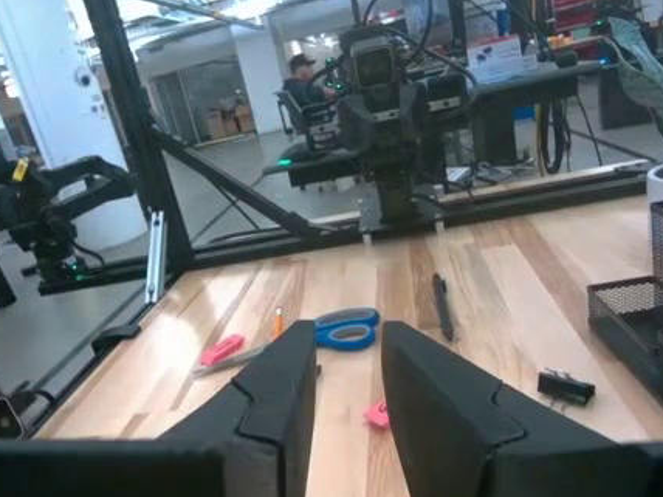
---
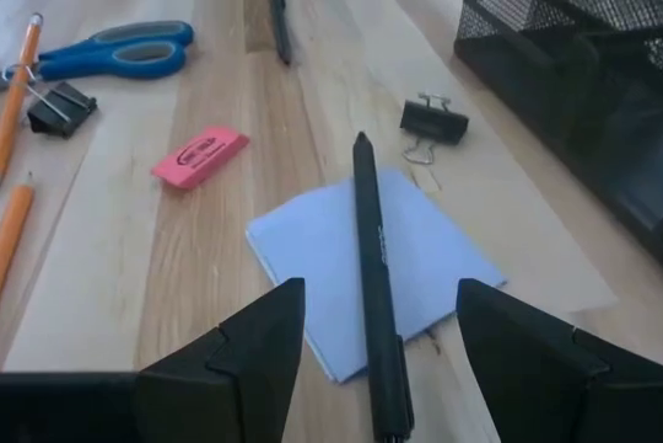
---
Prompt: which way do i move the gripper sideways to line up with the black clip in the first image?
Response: right

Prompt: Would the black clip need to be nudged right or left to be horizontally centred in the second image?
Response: right

